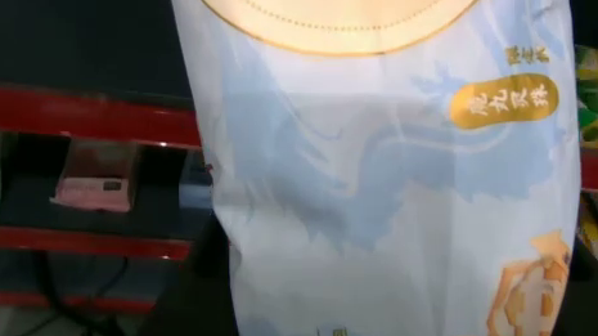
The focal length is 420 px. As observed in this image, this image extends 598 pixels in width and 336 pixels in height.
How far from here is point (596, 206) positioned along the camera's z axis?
30.08 inches

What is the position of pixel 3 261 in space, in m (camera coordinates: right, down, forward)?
(-0.704, 0.225, 1.082)

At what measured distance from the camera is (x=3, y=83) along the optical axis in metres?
0.380

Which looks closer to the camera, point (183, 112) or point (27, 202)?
point (183, 112)

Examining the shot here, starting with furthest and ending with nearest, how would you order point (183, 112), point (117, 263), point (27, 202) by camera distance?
point (117, 263)
point (27, 202)
point (183, 112)

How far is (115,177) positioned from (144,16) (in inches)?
15.55

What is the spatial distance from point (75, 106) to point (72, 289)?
856mm

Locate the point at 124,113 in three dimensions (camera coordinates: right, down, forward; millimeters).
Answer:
(-151, -47, 381)

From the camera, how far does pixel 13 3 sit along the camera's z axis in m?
0.414

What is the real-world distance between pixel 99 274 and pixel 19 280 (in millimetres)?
173

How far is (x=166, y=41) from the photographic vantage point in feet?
1.335

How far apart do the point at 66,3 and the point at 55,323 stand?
100.6cm

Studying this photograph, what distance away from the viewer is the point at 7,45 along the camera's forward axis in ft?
1.295

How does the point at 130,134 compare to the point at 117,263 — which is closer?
the point at 130,134

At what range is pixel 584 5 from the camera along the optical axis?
46.6 centimetres

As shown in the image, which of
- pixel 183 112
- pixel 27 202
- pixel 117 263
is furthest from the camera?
pixel 117 263

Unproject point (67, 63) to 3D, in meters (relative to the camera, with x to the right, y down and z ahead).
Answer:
(-0.202, -0.091, 0.390)

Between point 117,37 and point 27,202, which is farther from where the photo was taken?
point 27,202

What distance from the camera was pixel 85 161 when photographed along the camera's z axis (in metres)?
0.749

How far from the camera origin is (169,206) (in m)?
0.763

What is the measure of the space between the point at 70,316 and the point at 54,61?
917mm

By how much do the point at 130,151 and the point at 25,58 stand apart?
1.241 ft

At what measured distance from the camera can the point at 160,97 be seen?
38.1 centimetres
